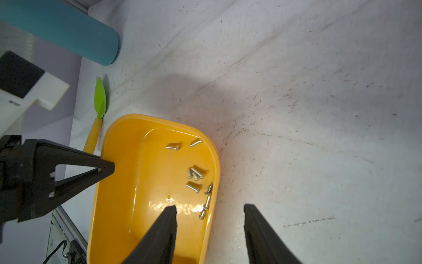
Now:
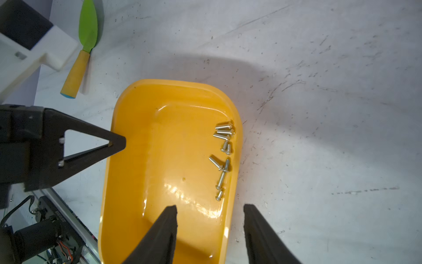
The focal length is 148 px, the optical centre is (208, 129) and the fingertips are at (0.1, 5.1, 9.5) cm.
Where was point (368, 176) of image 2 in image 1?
[309, 208]
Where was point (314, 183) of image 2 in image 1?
[268, 217]
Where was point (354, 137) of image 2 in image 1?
[291, 173]
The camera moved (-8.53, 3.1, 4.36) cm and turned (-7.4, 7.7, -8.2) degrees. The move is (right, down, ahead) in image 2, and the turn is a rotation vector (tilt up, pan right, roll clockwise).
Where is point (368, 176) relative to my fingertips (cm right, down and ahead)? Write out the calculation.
Match in image 1: (309, 208)
Lens distortion: small
With the camera's turn undone = (309, 208) rotated by (7.4, -7.7, 8.2) degrees = (268, 191)
Shift in x = 268 - 368 = -100 px
Pixels from centre = 268 - 208 = 60 px
Depth = (focal length * move right - pixels from centre * move ahead) / shift = (148 * (-8.53) - 60 * 4.36) / (-100) = (-1262.44 - 261.6) / (-100) = -1524.04 / (-100) = 15.2 cm
Right of the camera: about 16.5 cm
Down from the camera: about 4.5 cm
Offset = (right, down, depth) - fingertips = (16.5, 4.5, 15.2) - (0.1, 5.1, 9.5) = (16.4, -0.6, 5.7) cm
Between the fingers? no
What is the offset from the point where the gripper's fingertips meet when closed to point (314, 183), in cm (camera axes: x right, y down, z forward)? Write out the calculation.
Match in image 1: (268, 217)
Lens distortion: small
With the camera's turn undone = (268, 217) rotated by (7.4, -7.7, 8.2) degrees = (233, 196)
Shift in x = 233 - 314 = -81 px
Pixels from centre = 233 - 208 = 25 px
Depth = (focal length * move right - pixels from centre * move ahead) / shift = (148 * (-8.53) - 25 * 4.36) / (-81) = (-1262.44 - 109) / (-81) = -1371.44 / (-81) = 16.9 cm
Right of the camera: about 12.1 cm
Down from the camera: about 5.7 cm
Offset = (right, down, depth) - fingertips = (12.1, 5.7, 16.9) - (0.1, 5.1, 9.5) = (12.0, 0.6, 7.4) cm
Between the fingers? no
